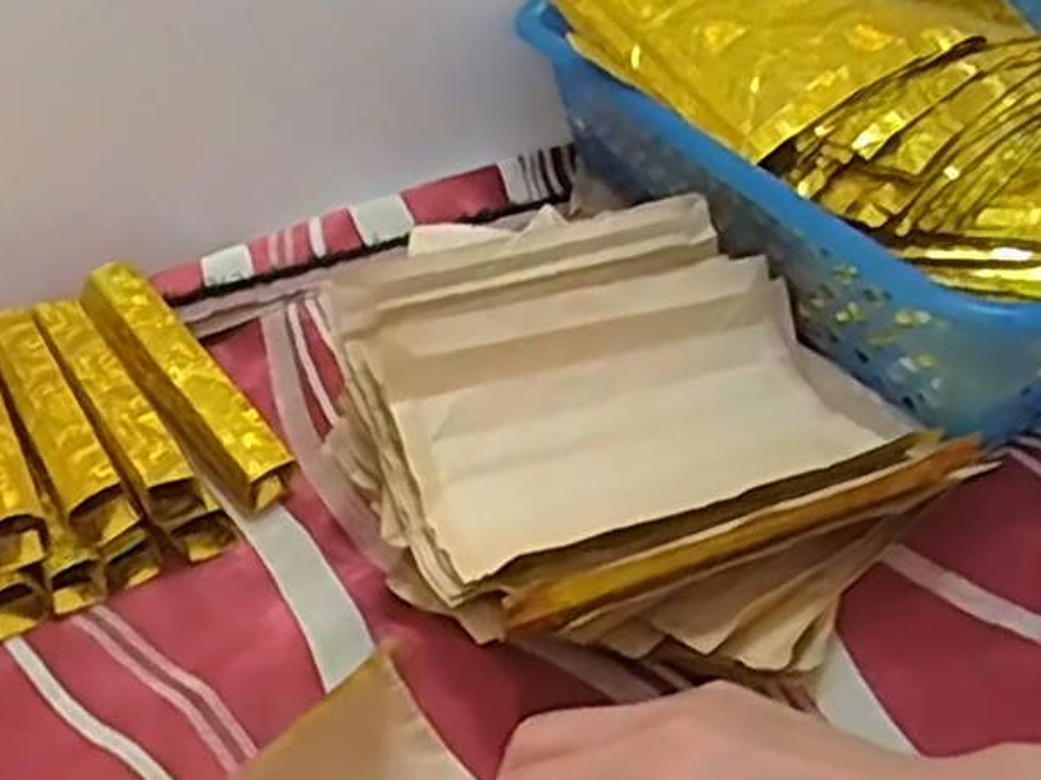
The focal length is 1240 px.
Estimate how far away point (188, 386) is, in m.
0.483
